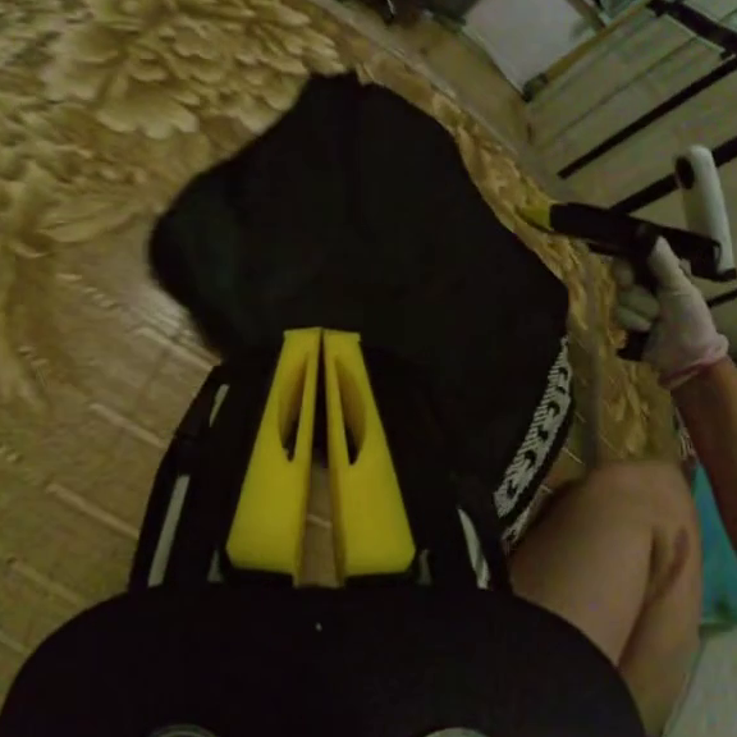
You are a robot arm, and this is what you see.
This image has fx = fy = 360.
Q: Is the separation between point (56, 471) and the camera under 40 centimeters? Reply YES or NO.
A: YES
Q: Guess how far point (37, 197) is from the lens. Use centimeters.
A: 23.4 centimeters
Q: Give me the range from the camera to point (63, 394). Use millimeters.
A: 231 millimeters
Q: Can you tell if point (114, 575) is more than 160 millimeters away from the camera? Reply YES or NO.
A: YES
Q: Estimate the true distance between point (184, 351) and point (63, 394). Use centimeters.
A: 11.6 centimeters
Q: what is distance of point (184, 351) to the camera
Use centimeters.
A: 29.6 centimeters
